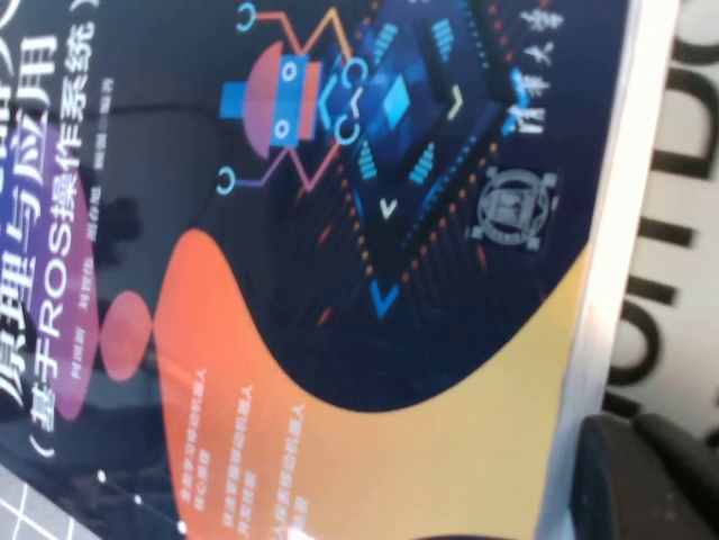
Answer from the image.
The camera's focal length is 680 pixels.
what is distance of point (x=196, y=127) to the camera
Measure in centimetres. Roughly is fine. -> around 15 centimetres
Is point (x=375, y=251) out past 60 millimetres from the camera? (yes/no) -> yes
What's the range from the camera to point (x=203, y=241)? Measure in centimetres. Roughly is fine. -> around 15 centimetres
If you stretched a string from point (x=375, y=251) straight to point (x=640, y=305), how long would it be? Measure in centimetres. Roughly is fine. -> around 5 centimetres
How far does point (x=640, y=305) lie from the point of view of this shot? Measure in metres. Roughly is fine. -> around 0.13 metres
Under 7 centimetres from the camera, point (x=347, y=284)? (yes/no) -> no
